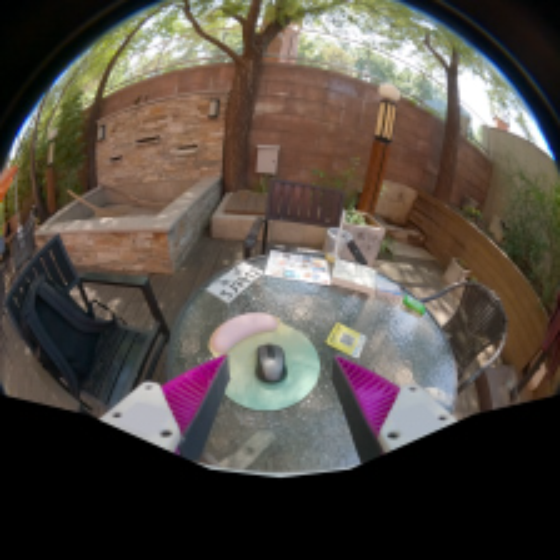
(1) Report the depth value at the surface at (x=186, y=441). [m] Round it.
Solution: That's 0.06 meters.
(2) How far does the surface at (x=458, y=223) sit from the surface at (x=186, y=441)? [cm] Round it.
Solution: About 341 centimeters apart.
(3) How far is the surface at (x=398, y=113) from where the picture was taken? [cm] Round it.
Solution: I'd estimate 239 centimeters.
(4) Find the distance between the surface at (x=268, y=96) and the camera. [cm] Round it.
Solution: Roughly 237 centimeters.
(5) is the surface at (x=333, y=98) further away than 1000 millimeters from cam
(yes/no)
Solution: Yes
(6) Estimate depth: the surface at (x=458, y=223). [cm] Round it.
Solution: It's 219 centimeters away.
